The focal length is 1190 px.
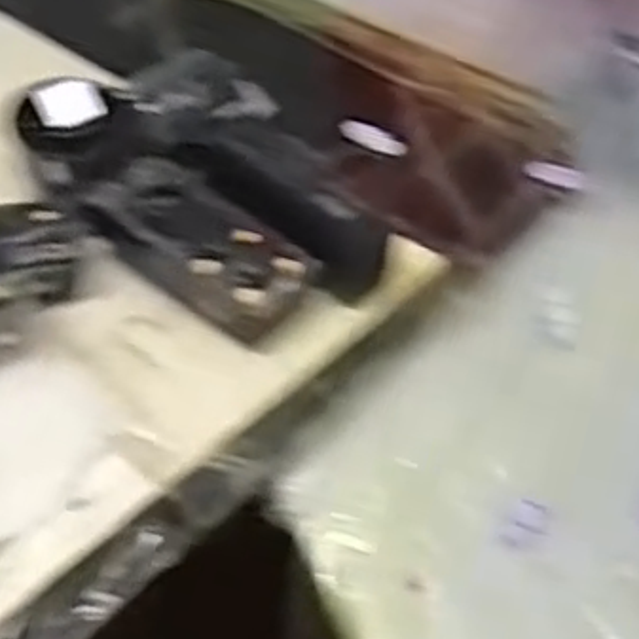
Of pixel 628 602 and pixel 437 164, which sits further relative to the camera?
pixel 437 164

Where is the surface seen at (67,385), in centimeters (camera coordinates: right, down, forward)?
(-10.5, 2.7, 49.9)

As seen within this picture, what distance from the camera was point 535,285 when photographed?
565 mm

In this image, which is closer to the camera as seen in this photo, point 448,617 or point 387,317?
point 448,617

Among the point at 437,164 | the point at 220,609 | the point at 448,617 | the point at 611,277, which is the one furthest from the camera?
the point at 220,609

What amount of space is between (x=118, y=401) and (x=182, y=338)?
46 millimetres

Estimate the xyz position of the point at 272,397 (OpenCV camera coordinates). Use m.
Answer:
(-0.020, 0.033, 0.506)

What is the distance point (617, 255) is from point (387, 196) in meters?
0.114

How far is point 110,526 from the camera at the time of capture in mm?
451

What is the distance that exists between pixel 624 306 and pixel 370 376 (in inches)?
5.06

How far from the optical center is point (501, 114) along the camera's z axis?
664mm

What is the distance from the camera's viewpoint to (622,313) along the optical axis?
1.814 feet

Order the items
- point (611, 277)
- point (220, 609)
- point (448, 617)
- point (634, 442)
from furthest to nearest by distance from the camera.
point (220, 609) > point (611, 277) > point (634, 442) > point (448, 617)

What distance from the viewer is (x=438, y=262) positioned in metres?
0.557

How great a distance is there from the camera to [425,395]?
51.7 centimetres

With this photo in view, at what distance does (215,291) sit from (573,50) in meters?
0.286

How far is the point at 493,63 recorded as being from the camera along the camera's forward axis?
0.709m

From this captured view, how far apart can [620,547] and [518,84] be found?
0.312 metres

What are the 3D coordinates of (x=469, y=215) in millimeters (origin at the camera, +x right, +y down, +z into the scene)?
(74, -52, 591)

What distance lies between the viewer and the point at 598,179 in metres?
0.601

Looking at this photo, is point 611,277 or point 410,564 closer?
point 410,564

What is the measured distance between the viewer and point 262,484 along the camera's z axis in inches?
18.76

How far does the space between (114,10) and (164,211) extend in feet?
0.894
